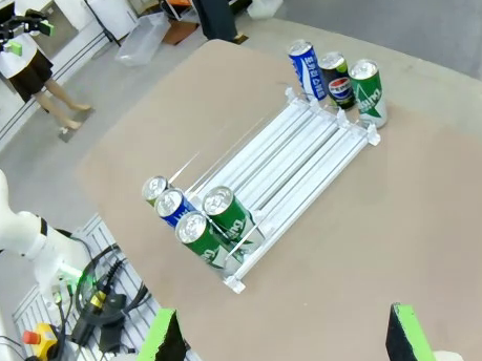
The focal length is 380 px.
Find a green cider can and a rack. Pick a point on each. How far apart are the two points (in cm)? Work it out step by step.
Green cider can: at (363, 73), depth ≈ 61.7 cm
Rack: at (287, 158), depth ≈ 73.3 cm
Offset in the image plane ≈ 18.9 cm
Depth offset = 73.3 − 61.7 = 11.6 cm
Distance = √(offset in the image plane² + depth offset²) = √(18.9² + 11.6²) = 22.2 cm
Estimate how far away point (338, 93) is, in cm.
72.2
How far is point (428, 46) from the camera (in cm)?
211.8
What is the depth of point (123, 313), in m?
0.80
